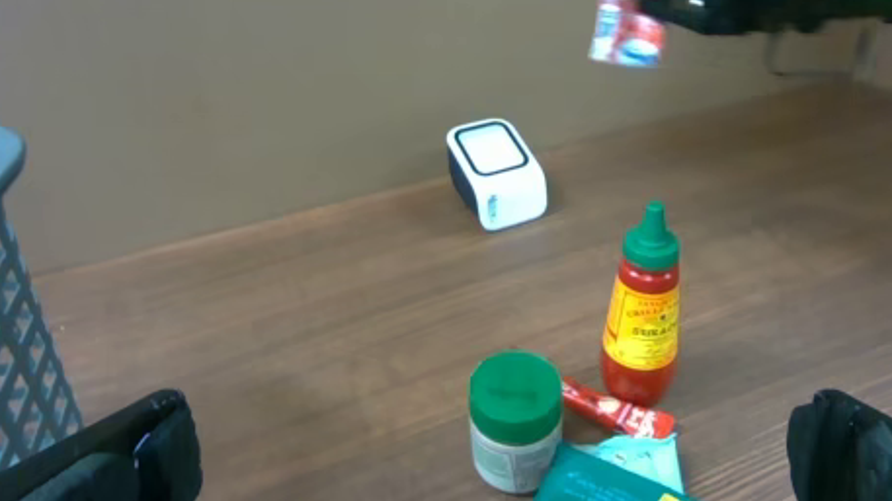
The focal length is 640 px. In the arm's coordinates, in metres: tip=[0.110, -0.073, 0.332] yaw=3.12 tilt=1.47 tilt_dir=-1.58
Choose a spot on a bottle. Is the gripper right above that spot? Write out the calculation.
Bottle: pixel (643, 320)
Where the gripper would land: below the picture
Gap right in the picture ≈ 0.094 m
Gap up in the picture ≈ 0.290 m
Picture right, in the arm's axes = (cos(yaw), sin(yaw)) = (cos(3.12), sin(3.12)) = (-1.000, 0.022)
Picture up, in the arm's axes = (-sin(yaw), cos(yaw)) = (-0.022, -1.000)
Move = gap right × picture right + gap up × picture up = 0.094 × (-1.000, 0.022) + 0.290 × (-0.022, -1.000) = (-0.100, -0.288) m
Goal = tip + move = (0.110, -0.073) + (-0.100, -0.288) = (0.010, -0.361) m
Distance to move = √((-0.100)² + (-0.288)²) = 0.305 m
Lined up (within 0.02 m)? 0.305 ≥ 0.02, so no
